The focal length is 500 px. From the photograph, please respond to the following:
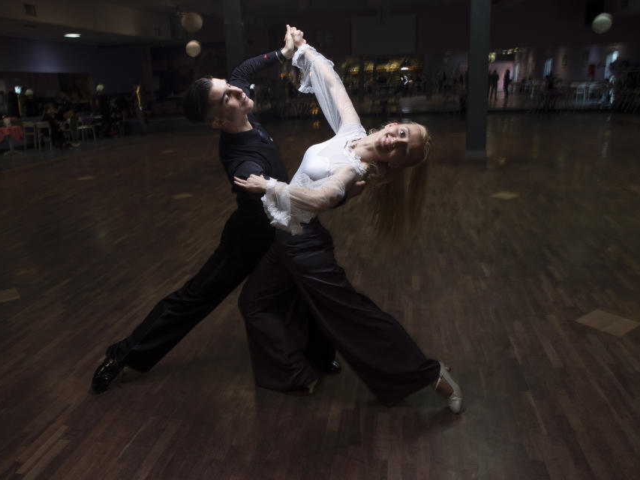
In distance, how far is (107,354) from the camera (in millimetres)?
2346

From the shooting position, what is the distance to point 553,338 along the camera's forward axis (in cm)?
258

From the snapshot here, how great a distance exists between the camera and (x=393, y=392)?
1998 millimetres

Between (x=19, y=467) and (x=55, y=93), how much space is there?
1550 cm

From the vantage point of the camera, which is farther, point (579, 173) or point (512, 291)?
point (579, 173)

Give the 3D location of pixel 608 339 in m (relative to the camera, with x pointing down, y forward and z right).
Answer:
(0.50, 2.55, 1.46)

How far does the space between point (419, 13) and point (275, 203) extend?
55.9 ft

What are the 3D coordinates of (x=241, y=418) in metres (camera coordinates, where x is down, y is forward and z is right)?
(0.74, 2.06, -0.32)

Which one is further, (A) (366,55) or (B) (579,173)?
(A) (366,55)

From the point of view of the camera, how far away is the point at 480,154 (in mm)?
8042

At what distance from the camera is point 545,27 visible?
52.9ft

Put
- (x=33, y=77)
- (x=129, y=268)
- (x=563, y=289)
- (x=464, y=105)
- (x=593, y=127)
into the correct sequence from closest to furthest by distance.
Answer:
(x=563, y=289)
(x=129, y=268)
(x=593, y=127)
(x=33, y=77)
(x=464, y=105)

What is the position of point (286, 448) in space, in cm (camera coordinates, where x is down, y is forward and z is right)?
(79, 188, -13)

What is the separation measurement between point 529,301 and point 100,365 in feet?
7.83

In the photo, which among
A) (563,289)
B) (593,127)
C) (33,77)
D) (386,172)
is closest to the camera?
(386,172)

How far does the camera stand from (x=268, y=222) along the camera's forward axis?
2076mm

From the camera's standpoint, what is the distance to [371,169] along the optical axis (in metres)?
1.88

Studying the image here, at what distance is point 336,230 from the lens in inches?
183

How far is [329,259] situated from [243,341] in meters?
1.03

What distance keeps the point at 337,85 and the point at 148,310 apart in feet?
6.12

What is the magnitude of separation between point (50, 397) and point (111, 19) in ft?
45.0

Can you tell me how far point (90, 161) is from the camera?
391 inches
